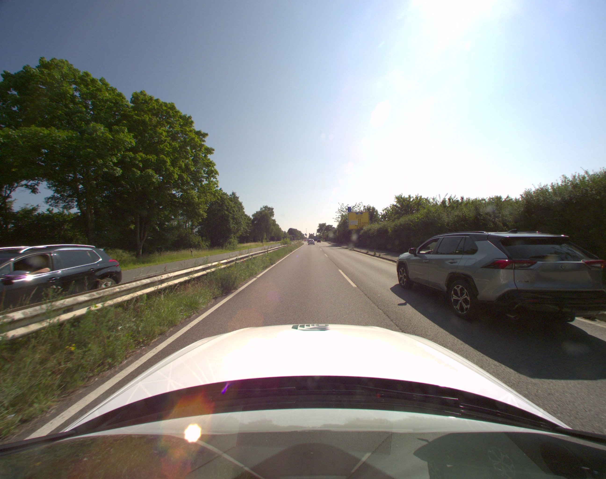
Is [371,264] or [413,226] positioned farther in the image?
[413,226]

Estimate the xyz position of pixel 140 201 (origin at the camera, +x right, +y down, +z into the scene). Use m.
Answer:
(-15.67, -3.39, 21.29)

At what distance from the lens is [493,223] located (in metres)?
10.4

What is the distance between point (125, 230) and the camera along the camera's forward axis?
24778 mm

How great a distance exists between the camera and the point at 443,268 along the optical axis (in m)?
4.86

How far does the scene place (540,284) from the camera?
293 cm

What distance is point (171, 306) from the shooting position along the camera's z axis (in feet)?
14.8

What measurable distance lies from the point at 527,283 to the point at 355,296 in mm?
3530

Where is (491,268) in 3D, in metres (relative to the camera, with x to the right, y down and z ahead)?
(2.95, 0.47, 3.63)

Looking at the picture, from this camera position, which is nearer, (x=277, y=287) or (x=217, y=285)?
(x=217, y=285)

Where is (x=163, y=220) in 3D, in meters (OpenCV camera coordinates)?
(-15.07, -1.80, 23.73)

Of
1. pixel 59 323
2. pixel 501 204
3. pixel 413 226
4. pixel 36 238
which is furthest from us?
pixel 36 238

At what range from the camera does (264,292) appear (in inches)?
259

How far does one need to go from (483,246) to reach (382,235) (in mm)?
21787

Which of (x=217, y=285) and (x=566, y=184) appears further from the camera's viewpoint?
(x=566, y=184)

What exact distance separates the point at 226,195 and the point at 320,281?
132ft

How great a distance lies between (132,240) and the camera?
81.6 ft

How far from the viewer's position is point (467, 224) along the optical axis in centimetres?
1212

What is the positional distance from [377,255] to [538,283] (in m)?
16.2

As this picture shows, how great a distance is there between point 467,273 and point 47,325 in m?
6.32

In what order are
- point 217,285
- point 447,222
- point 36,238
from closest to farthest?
point 217,285
point 447,222
point 36,238

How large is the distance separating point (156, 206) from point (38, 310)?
23260 millimetres

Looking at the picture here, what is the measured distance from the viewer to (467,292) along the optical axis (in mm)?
4162
